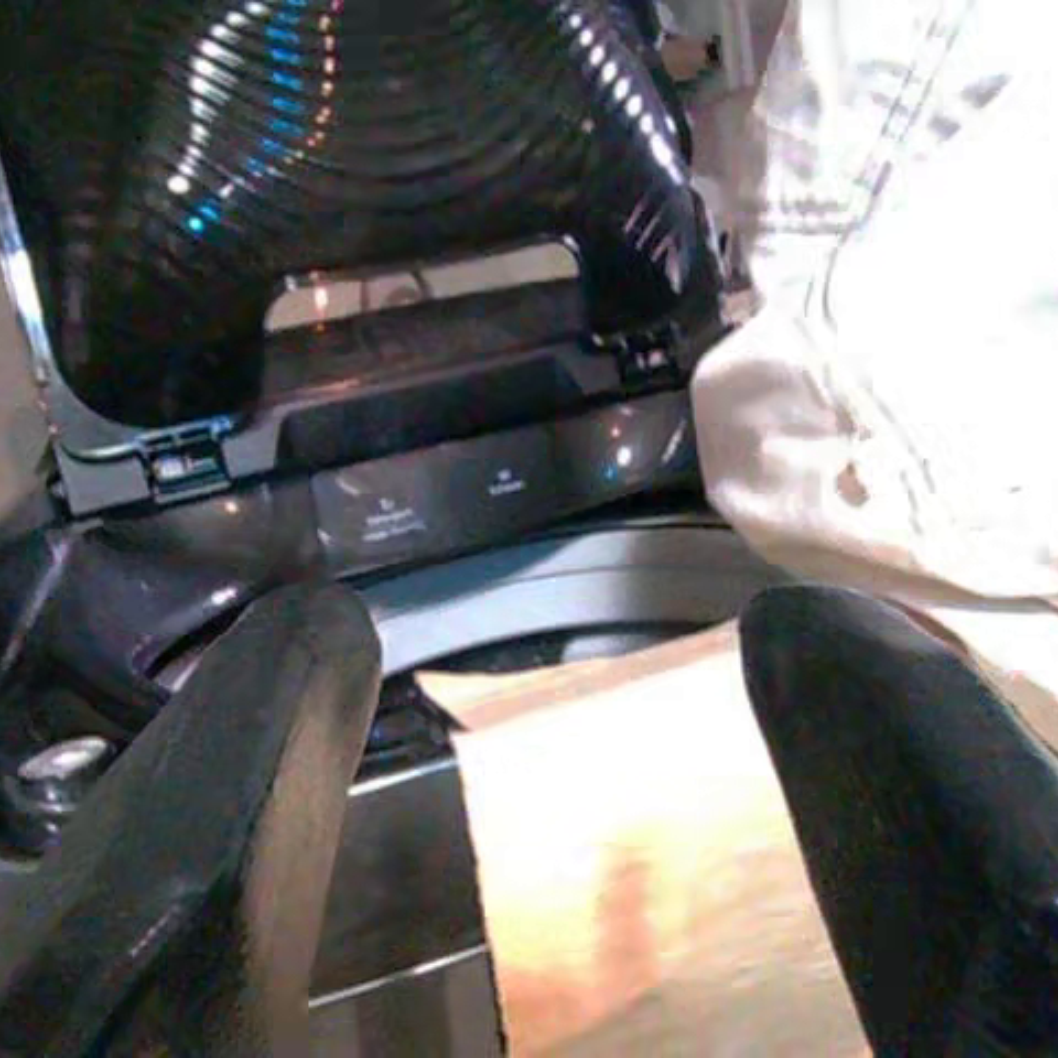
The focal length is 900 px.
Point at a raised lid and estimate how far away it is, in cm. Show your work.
Pixel: (333, 179)
Edges: (20, 225), (660, 87)
Span in the image = √((660 - 20)² + (225 - 87)²) = 655 px
Real span ≈ 38.5 cm
Distance from the camera = focal length × real span / span in the image = 900 × 38.5 / 655 = 52.9 cm
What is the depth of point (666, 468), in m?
0.666
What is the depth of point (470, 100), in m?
0.526
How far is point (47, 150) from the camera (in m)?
0.478
